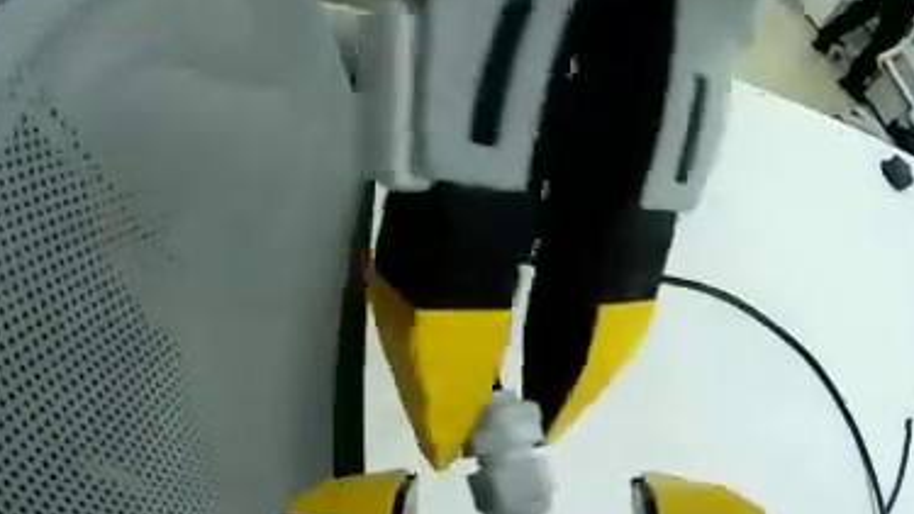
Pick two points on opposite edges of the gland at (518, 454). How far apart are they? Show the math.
Real size: about 1.6 cm
Endpoints: (476, 465), (545, 448)
Apparent size = sqrt((545 - 476)^2 + (465 - 448)^2) = 71 px
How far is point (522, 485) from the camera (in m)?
0.104
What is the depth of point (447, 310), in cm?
8.4
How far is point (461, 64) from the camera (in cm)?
7.2
